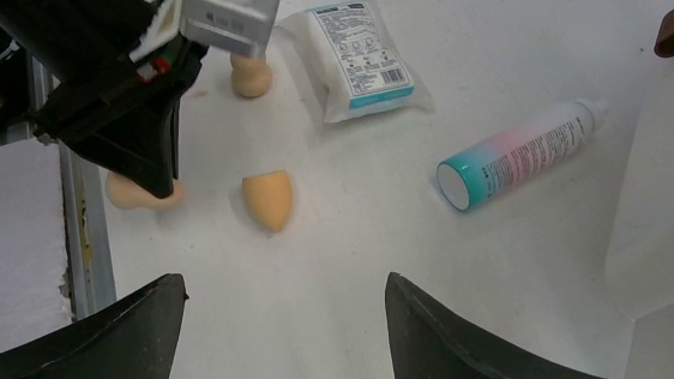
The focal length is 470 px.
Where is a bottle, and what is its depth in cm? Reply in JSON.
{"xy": [517, 152], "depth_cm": 36.4}
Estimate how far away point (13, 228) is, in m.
0.413
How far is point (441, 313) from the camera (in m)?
0.110
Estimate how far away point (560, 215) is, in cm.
38.7
